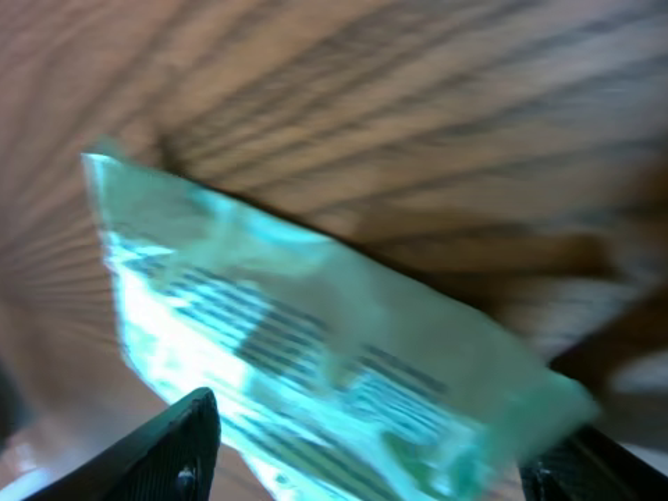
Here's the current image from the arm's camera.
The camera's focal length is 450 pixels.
Tell me the distance from the viewpoint to the spot at pixel (326, 78). (in mm) Answer in a sentence.
The camera depth at the spot at pixel (326, 78) is 88 mm.
How far apart are the spot at pixel (432, 315) and the spot at pixel (533, 248) in real space, point to point in mm? Answer in a sentence.
Going straight from the spot at pixel (432, 315) to the spot at pixel (533, 248) covers 24 mm.
What depth does the camera see the spot at pixel (512, 209) at in mm? Answer in a sentence.
The distance from the camera to the spot at pixel (512, 209) comes out to 76 mm.
Give the 3D distance separating the spot at pixel (375, 171) and the spot at pixel (326, 78). (in mm) Answer in a sentence.
The vector from the spot at pixel (375, 171) to the spot at pixel (326, 78) has a length of 20 mm.
Who is nearer to the camera, the spot at pixel (153, 288) or the spot at pixel (432, 315)? Answer in a sentence.
Measured from the camera, the closer of the spot at pixel (153, 288) and the spot at pixel (432, 315) is the spot at pixel (432, 315).
